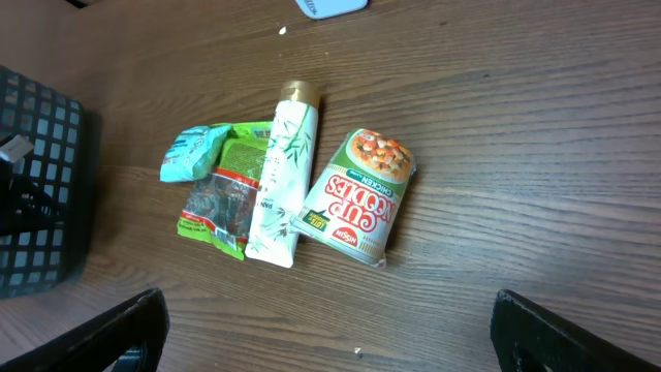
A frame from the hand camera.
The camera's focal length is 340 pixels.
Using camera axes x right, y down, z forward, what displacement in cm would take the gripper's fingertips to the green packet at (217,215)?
(-13.7, 0.4, 32.2)

